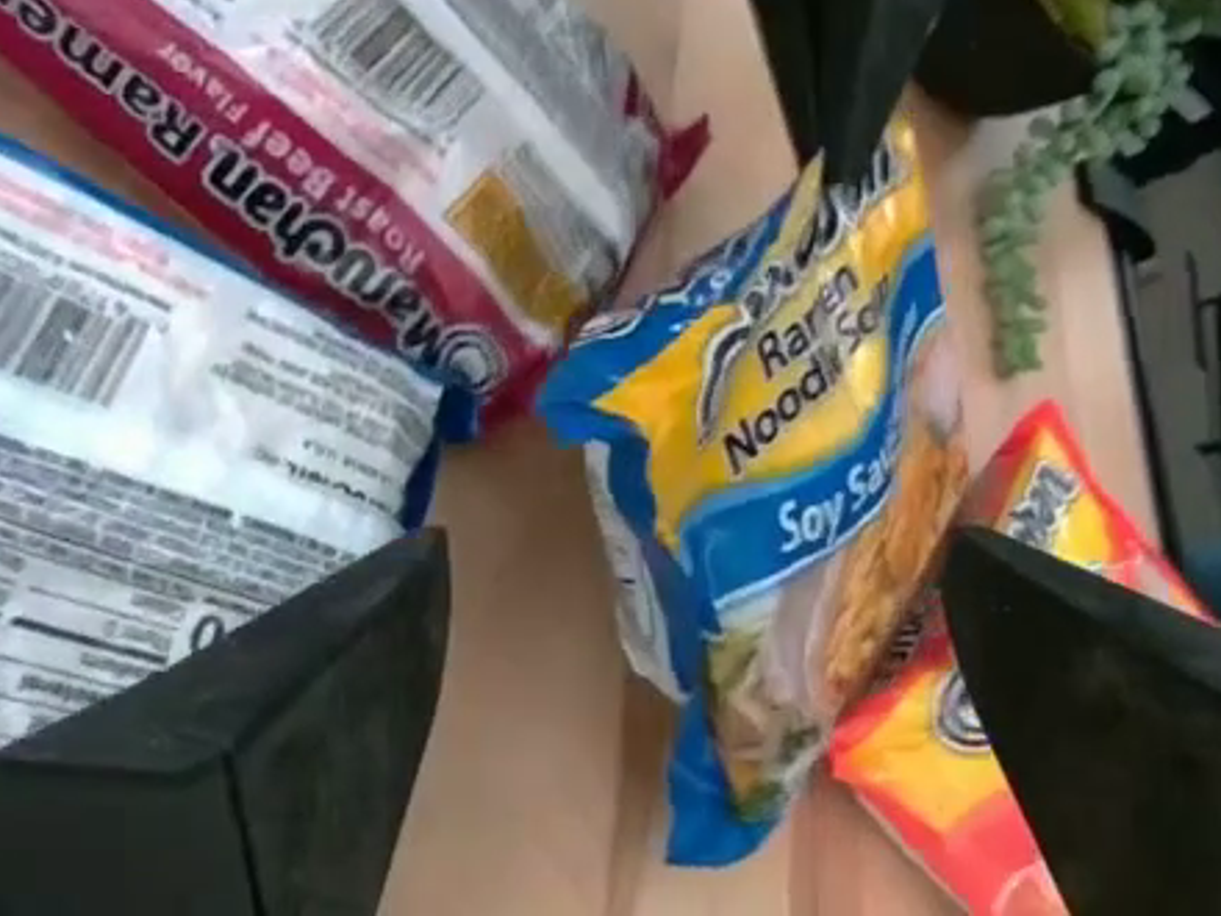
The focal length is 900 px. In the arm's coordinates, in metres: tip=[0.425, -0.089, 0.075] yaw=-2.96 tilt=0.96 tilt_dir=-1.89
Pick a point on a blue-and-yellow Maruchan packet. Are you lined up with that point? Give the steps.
Blue-and-yellow Maruchan packet: pixel (753, 392)
Spot straight below the gripper: (517, 653)
Error right in the picture: about 0.025 m
Error up in the picture: about 0.040 m
Picture right, in the arm's axes = (cos(yaw), sin(yaw)) = (cos(-2.96), sin(-2.96)) = (-0.984, -0.181)
Picture up, in the arm's axes = (-sin(yaw), cos(yaw)) = (0.181, -0.984)
Move = error right * picture right + error up * picture up = 0.025 * (-0.984, -0.181) + 0.040 * (0.181, -0.984) = (-0.017, -0.044) m
New position = tip + move = (0.425, -0.089) + (-0.017, -0.044) = (0.408, -0.133) m
Distance to move = sqrt((-0.017)^2 + (-0.044)^2) = 0.047 m
Lined up (within 0.02 m)? 0.047 >= 0.02, so no
